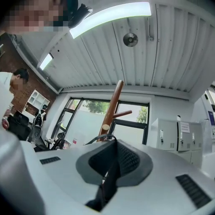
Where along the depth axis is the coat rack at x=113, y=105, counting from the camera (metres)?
Approximately 0.26 m.

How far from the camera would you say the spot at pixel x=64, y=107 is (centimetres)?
296 cm, roughly.

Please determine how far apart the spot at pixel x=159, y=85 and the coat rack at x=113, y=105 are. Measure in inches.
roughly 73 in

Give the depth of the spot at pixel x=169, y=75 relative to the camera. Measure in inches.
Roughly 39 in.

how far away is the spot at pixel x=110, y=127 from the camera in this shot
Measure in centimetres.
I'd estimate 168 cm.

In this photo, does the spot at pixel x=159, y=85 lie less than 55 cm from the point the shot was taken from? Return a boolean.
false

